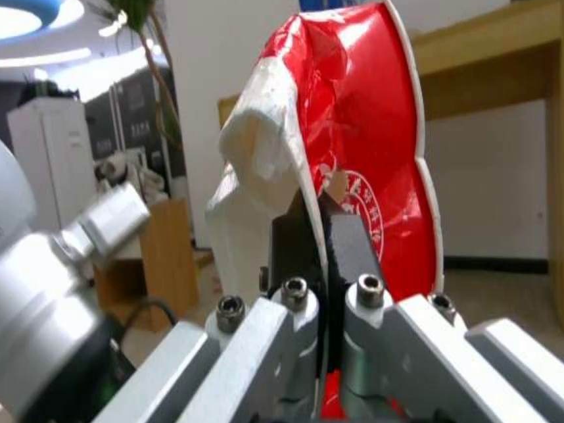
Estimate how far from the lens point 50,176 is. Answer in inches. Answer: 92 inches.
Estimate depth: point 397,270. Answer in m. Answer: 0.15 metres.
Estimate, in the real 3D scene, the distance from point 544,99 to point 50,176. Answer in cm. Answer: 297 centimetres.
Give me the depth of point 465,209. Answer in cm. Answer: 157 centimetres.
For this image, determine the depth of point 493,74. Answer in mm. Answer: 1313 millimetres.
